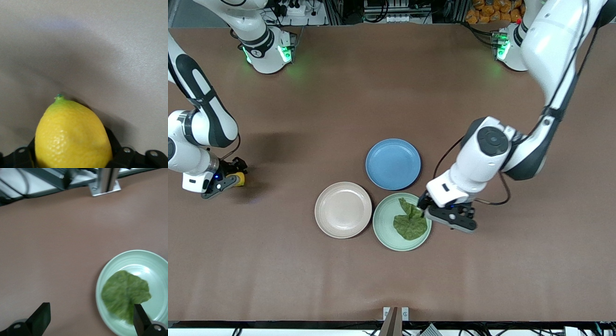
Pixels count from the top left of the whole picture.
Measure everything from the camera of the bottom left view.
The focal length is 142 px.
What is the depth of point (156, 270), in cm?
34.6
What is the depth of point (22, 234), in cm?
33.9
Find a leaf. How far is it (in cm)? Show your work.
Location: (125, 295)
Edges: (113, 316), (136, 275)
Size in pixels = sqrt((136 - 113)^2 + (316 - 275)^2) = 47 px
Physical size ≈ 10.7 cm
Depth = focal length * physical size / size in pixels = 142 * 10.7 / 47 = 32.3 cm
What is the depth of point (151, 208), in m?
0.393
